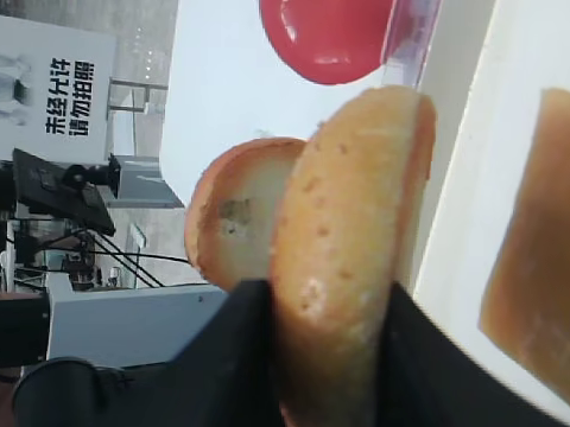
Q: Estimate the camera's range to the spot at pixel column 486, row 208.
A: 10.1in.
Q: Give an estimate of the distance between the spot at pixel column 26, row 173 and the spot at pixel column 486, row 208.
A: 39.9in.
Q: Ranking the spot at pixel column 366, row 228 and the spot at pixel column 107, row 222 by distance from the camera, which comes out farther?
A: The spot at pixel column 107, row 222.
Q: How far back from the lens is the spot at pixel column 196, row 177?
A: 23.2in.
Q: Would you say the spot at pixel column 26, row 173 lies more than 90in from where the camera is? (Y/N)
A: N.
